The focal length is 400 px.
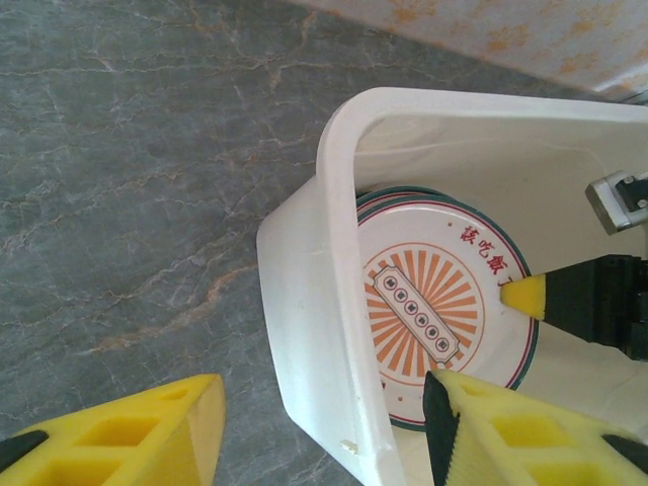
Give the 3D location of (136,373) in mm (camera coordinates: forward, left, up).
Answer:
(281, 130, -92)

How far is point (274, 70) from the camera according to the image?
1.200 ft

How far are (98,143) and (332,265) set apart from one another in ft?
0.741

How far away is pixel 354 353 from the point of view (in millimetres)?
162

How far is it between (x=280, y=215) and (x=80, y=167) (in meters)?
0.148

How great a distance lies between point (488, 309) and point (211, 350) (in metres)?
0.228

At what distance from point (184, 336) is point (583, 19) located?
0.542 meters

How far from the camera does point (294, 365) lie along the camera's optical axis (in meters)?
0.283

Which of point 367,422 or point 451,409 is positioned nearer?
point 451,409

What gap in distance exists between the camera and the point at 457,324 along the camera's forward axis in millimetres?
324

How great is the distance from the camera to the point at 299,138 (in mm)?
367

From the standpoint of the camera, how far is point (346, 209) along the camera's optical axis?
0.169 m

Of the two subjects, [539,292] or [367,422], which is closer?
[367,422]

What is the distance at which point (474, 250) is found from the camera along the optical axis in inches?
13.18

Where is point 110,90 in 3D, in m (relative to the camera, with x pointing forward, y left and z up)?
(0.299, 0.158, 0.116)

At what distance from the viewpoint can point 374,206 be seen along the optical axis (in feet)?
1.045

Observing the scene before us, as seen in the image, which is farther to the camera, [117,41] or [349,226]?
[117,41]
